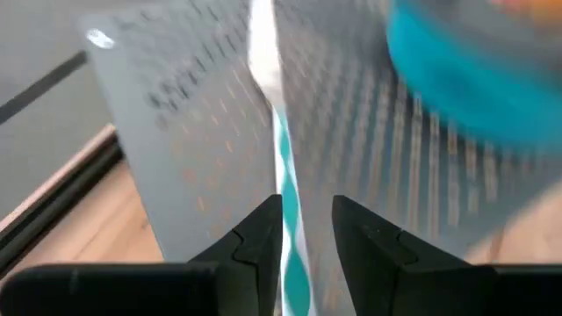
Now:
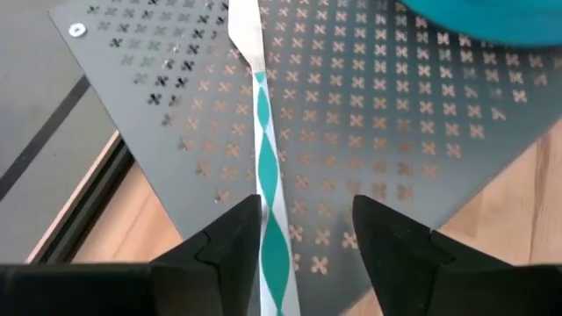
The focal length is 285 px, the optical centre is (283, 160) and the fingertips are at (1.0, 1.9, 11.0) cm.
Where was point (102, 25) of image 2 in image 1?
[131, 43]
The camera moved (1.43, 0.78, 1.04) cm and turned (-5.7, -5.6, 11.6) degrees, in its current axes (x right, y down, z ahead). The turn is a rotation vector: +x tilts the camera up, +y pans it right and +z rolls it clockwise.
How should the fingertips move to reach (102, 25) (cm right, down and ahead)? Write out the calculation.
Same point in image 1: (131, 43)
Lens distortion: small
Without the rotation = (131, 43) rotated by (5.7, 5.6, -11.6) degrees = (137, 46)
Disparity in x = 137 - 102 = 35 px
Pixels from centre = 137 - 283 = -146 px
Depth = (focal length * move right - pixels from centre * move ahead) / disparity = (285 * 1.43 - (-146) * 1.04) / 35 = (407.55 - (-151.84)) / 35 = 559.39 / 35 = 16.0 cm
Right of the camera ~ -10.3 cm
Down from the camera ~ -7.7 cm
From the fingertips = (right, down, depth) - fingertips = (-10.3, -7.7, 16.0) - (1.0, 1.9, 11.0) = (-11.3, -9.6, 5.0) cm
Between the fingers? no
